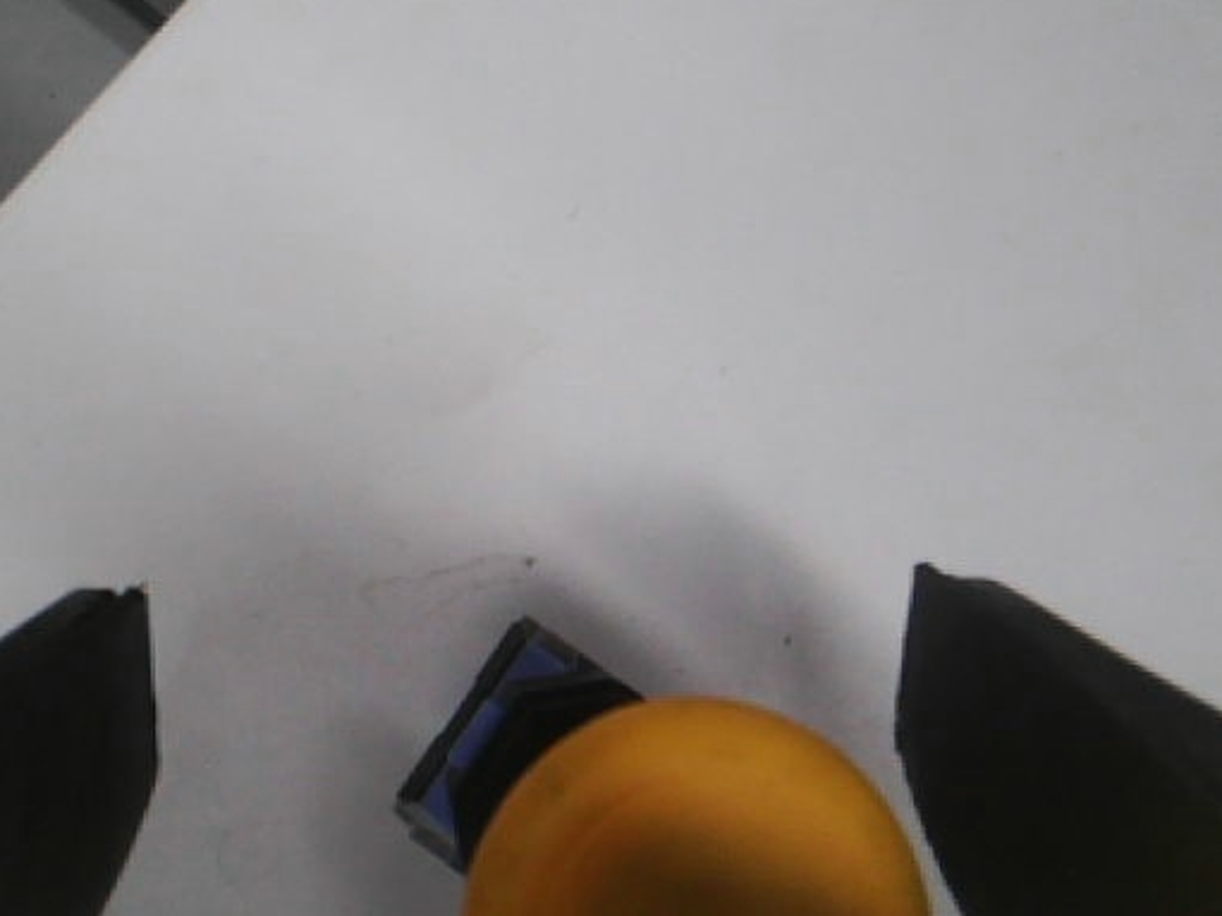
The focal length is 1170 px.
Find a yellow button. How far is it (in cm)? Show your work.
Position in the image: (697, 876)
Endpoints: (474, 857), (914, 857)
Apparent size = 914 - 474 = 440 px
Actual size ≈ 3.7 cm
Depth = focal length · actual size / apparent size = 1170 · 3.7 / 440 = 9.8 cm
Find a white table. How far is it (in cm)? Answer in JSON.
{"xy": [721, 228], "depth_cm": 18.5}
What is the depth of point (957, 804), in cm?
10.8
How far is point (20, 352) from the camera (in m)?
0.168
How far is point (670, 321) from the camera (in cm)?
18.1
